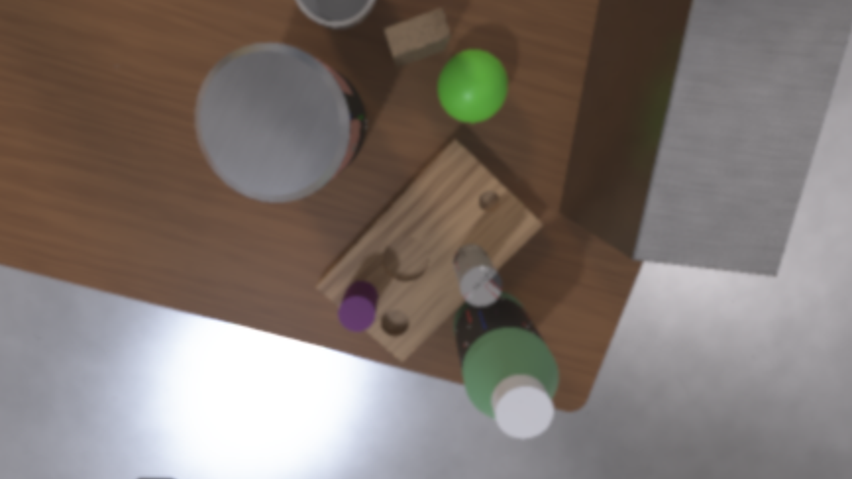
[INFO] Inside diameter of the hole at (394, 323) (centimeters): 2 cm
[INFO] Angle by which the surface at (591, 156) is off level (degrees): 90°
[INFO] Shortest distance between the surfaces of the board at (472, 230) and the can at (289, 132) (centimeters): 4 cm
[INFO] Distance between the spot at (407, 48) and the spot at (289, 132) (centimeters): 8 cm
